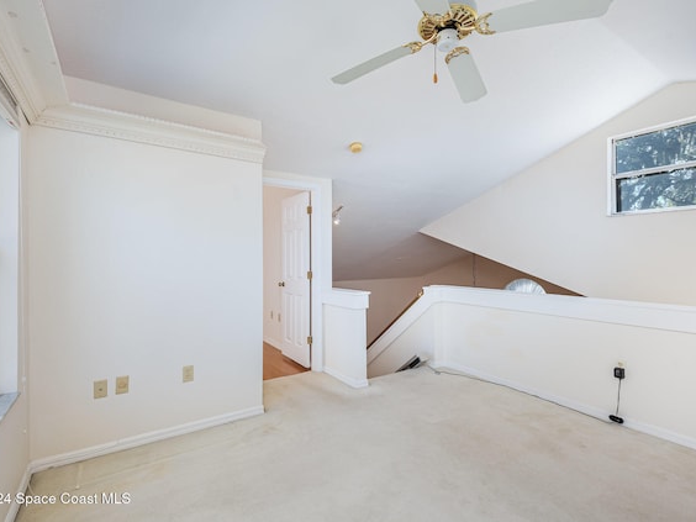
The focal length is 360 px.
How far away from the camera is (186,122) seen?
2.63 m

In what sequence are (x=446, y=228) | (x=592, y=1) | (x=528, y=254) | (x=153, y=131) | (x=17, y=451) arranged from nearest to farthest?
(x=592, y=1) < (x=17, y=451) < (x=153, y=131) < (x=528, y=254) < (x=446, y=228)

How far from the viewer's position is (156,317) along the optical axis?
2437mm

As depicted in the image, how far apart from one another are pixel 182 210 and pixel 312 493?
193cm

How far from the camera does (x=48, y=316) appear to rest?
84.4 inches

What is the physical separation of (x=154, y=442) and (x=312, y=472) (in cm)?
113

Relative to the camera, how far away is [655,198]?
3145mm

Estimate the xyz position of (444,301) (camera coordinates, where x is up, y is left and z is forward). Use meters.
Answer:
(-0.46, -1.11, 4.06)

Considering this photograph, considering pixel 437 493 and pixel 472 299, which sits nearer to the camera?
pixel 437 493

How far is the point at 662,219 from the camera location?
10.1 ft

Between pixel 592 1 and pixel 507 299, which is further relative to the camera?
pixel 507 299

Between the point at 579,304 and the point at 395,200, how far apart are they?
230 cm

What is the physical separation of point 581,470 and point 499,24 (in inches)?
93.3

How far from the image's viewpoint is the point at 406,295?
7.71 m

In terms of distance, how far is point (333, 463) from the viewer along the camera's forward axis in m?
2.16

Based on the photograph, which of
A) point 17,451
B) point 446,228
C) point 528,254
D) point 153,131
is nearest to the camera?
point 17,451

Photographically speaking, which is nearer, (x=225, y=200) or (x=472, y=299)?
(x=225, y=200)

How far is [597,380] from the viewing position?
281 cm

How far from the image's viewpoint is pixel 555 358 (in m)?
3.08

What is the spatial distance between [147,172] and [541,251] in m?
3.90

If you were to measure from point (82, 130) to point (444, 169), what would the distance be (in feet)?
10.5

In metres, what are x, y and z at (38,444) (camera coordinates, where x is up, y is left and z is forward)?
(-1.05, 1.76, 2.12)

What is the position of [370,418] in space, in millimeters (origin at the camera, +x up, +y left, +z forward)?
(-1199, -178, 2728)
